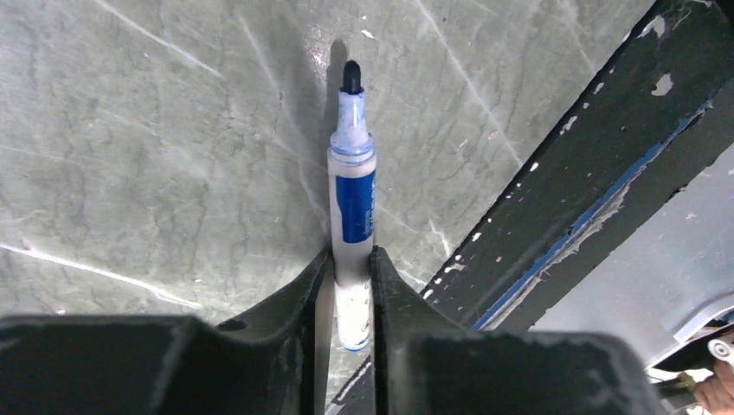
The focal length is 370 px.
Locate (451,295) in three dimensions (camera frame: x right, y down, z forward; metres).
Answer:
(0.046, 0.046, 0.203)

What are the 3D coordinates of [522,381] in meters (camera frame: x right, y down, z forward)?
(0.013, 0.014, 0.031)

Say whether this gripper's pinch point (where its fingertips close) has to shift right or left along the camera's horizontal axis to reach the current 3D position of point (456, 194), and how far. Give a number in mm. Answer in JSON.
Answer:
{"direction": "right", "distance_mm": 42}

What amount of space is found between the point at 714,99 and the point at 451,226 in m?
0.123

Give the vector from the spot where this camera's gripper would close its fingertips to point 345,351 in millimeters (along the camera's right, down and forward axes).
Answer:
(-5, 60, 54)

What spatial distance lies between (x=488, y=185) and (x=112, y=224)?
13.0 cm

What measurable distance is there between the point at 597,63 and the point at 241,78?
0.115 m

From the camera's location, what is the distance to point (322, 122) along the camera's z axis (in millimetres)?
106

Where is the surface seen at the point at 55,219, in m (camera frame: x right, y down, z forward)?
(-0.083, 0.003, 0.099)

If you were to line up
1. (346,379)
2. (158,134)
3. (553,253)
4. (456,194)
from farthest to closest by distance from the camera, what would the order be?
(346,379), (553,253), (456,194), (158,134)

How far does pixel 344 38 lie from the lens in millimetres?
92

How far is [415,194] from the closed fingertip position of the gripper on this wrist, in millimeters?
35

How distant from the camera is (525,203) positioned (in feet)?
0.546

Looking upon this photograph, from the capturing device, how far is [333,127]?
0.355 feet

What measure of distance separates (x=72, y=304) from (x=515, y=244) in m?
0.184

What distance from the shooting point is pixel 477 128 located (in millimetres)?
127

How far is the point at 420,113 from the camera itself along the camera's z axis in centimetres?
11.5

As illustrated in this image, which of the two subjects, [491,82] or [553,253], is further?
[553,253]

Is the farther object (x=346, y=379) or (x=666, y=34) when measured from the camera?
(x=346, y=379)

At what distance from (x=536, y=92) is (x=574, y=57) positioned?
0.050 ft

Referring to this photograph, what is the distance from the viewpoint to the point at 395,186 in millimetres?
133

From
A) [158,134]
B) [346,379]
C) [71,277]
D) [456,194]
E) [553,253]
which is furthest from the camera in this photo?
[346,379]

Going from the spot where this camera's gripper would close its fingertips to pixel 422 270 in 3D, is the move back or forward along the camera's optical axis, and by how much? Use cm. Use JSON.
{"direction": "forward", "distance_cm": 2.8}

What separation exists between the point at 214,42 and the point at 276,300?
6.1 centimetres

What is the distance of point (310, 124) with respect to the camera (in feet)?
0.344

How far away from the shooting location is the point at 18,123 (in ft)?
0.266

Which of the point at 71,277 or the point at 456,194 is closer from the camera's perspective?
the point at 71,277
